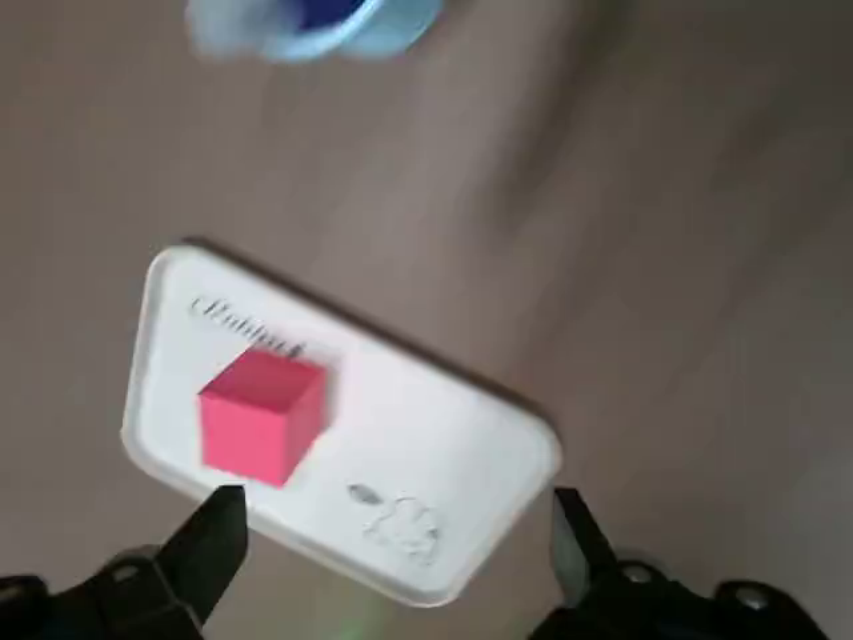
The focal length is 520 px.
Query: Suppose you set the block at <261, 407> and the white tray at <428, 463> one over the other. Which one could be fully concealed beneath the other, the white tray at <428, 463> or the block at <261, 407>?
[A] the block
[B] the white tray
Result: [A] the block
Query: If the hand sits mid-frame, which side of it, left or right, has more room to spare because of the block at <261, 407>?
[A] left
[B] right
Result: [B] right
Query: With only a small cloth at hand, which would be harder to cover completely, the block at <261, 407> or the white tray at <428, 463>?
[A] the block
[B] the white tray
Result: [B] the white tray
